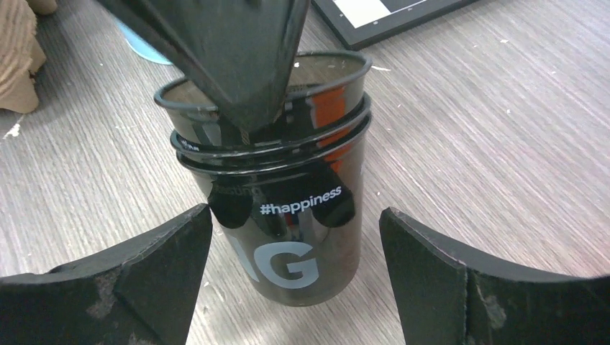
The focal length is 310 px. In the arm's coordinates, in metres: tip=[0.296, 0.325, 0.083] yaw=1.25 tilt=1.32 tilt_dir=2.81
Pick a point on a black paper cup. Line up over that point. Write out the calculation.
Black paper cup: at (329, 72)
Where the gripper would land: (294, 214)
Offset right in the picture ≈ 0.014 m
Offset up in the picture ≈ 0.053 m
Picture right, in the arm's axes = (cos(yaw), sin(yaw)) = (cos(1.25), sin(1.25)) = (0.315, 0.949)
Picture up, in the arm's axes = (-sin(yaw), cos(yaw)) = (-0.949, 0.315)
Move = offset right × picture right + offset up × picture up = 0.014 × (0.315, 0.949) + 0.053 × (-0.949, 0.315) = (-0.046, 0.030) m
New position = tip + move = (0.296, 0.325) + (-0.046, 0.030) = (0.250, 0.355) m
Distance to move = √((-0.046)² + 0.030²) = 0.055 m
Already lined up (within 0.02 m)? 0.055 ≥ 0.02, so no
